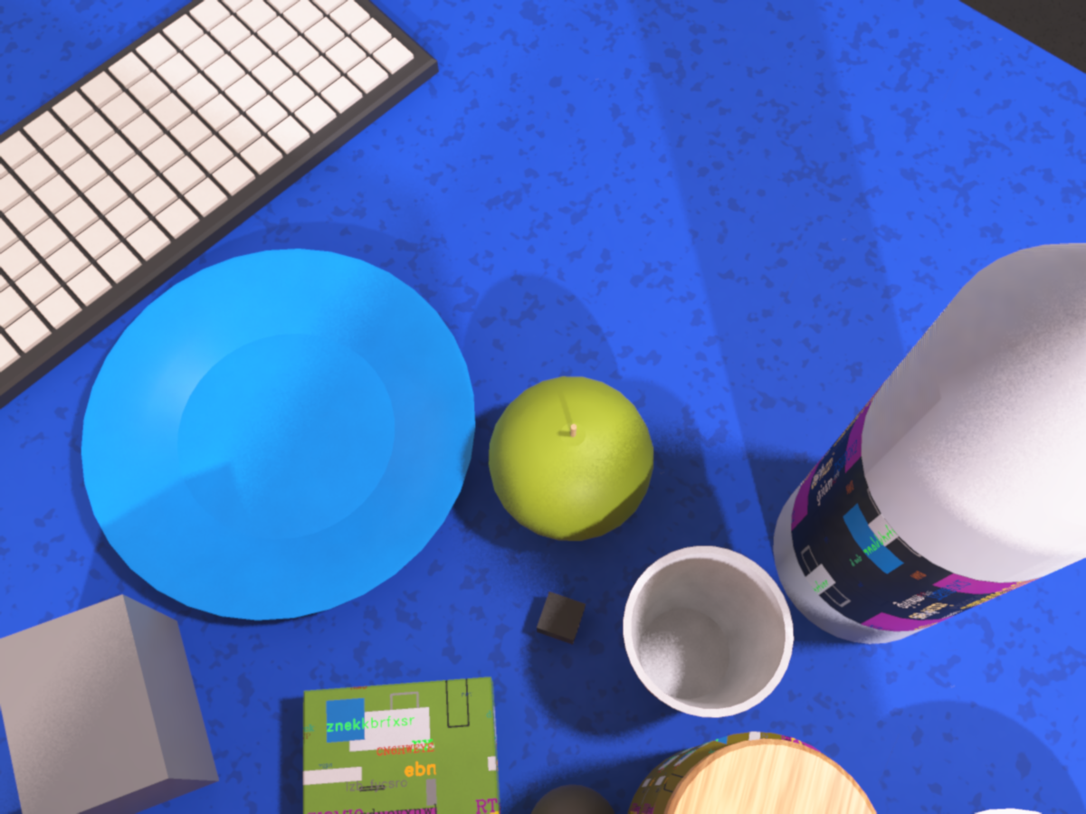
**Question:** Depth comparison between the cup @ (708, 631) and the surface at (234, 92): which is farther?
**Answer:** the surface at (234, 92)

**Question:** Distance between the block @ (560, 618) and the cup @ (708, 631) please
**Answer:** roughly 2.8 in

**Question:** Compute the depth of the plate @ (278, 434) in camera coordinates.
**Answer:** roughly 21.4 in

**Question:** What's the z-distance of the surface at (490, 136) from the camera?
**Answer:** roughly 24.0 in

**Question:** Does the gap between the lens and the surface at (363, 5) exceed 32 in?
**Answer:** no

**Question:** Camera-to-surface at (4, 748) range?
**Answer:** roughly 19.5 in

